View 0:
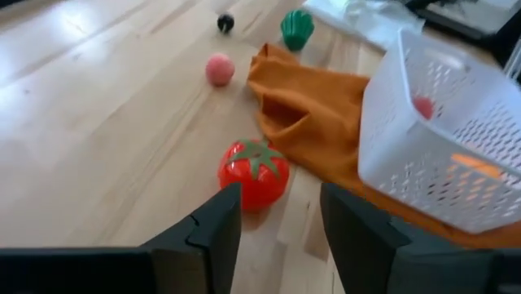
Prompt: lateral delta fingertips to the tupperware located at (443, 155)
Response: Roughly 118 mm to the right.

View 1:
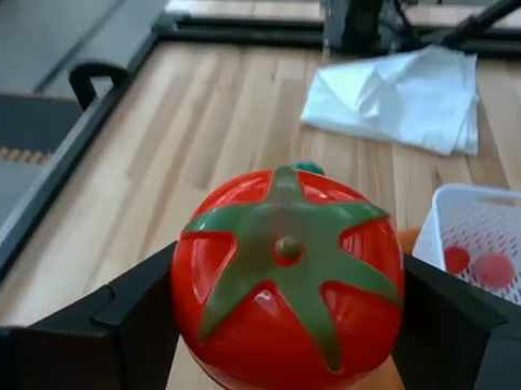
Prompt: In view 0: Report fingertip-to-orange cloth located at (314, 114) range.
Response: 144 mm from the fingertips.

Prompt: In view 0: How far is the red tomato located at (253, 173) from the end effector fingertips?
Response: roughly 74 mm

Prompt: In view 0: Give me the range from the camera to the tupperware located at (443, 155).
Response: 185 mm from the camera.

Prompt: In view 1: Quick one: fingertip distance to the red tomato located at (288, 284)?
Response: That's about 38 mm.

